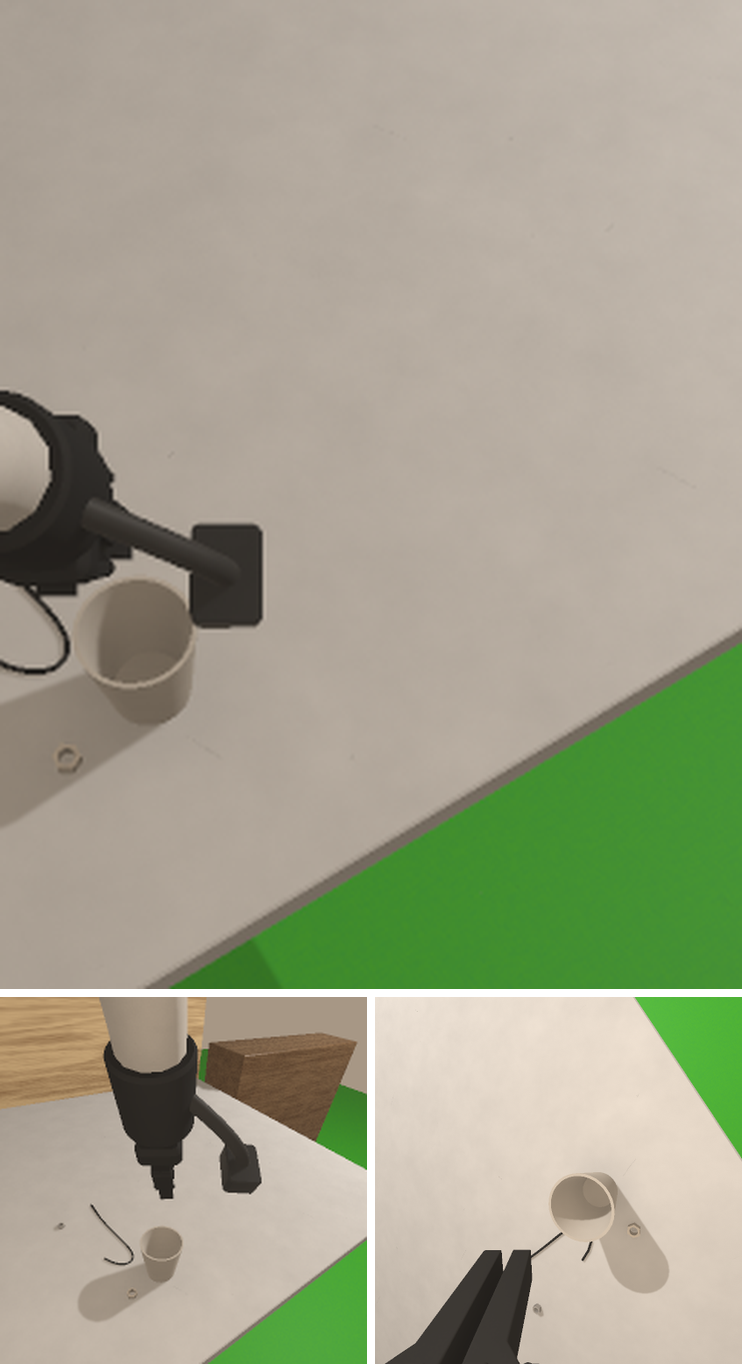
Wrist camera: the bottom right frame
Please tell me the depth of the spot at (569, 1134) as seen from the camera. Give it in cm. Its depth is about 30.2 cm.
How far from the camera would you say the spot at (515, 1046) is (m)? Estimated at 0.313 m.
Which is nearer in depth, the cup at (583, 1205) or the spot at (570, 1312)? Looks like the cup at (583, 1205).
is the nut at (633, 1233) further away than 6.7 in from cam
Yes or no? yes
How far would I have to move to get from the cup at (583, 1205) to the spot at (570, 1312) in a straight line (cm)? ~18.7 cm
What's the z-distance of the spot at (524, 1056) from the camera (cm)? The depth is 31.0 cm.
